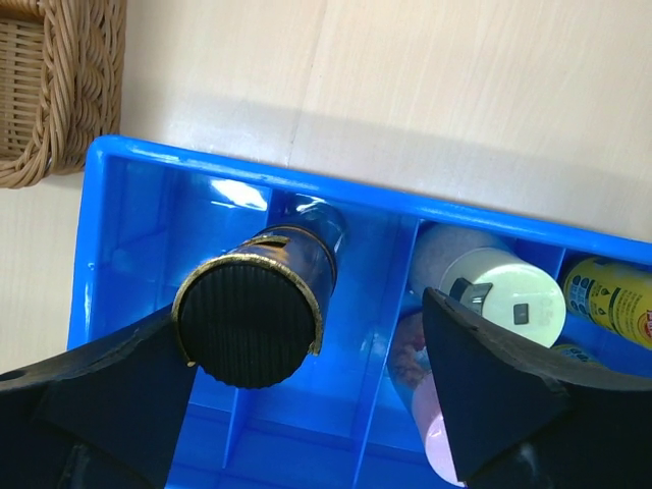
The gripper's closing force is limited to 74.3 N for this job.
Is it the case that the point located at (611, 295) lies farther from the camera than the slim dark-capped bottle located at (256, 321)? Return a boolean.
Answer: True
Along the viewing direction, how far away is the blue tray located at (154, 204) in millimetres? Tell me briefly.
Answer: 259 millimeters or so.
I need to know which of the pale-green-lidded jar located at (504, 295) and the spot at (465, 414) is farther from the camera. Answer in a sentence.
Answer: The pale-green-lidded jar located at (504, 295) is further away.
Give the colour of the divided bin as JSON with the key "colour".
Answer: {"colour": "blue"}
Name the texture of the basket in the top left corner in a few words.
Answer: Woven wicker
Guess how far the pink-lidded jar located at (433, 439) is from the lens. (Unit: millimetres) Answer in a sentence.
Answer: The pink-lidded jar located at (433, 439) sits about 184 millimeters away.
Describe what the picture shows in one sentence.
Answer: A dark gripper is positioned over a blue divided bin holding a black-capped bottle, containers with white and pink lids and a yellow container, with a wicker basket nearby on a pale wooden surface.
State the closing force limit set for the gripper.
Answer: 74.3 N
